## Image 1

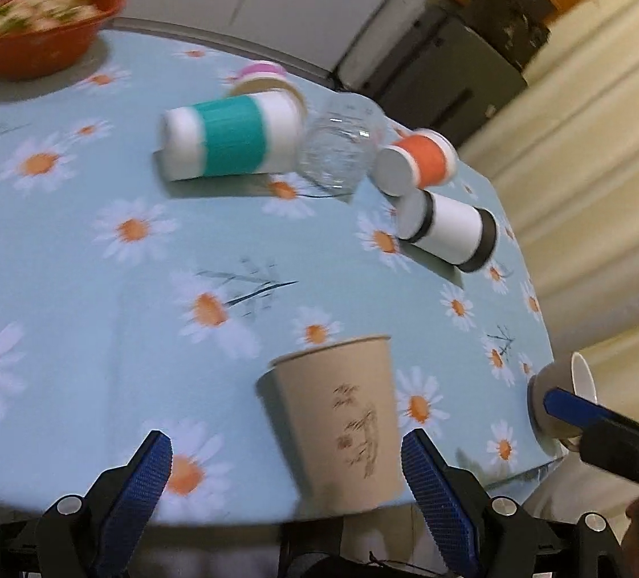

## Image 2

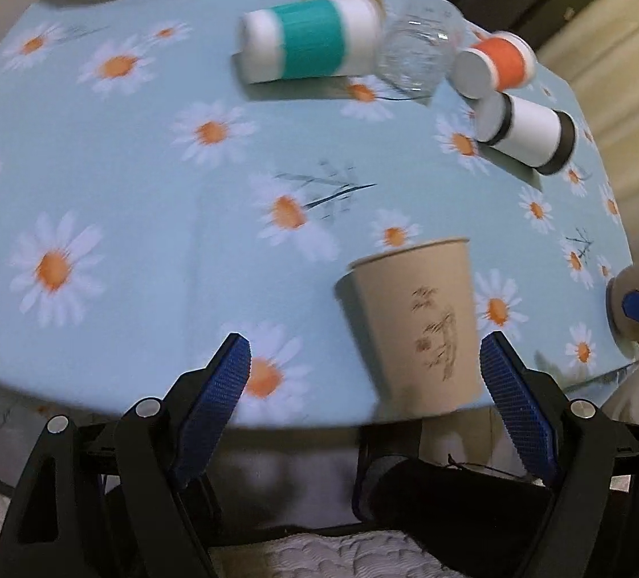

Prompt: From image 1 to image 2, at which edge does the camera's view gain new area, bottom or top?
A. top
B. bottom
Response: B

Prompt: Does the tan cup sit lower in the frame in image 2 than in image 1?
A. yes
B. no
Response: B

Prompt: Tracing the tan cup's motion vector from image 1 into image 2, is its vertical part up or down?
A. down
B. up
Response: B

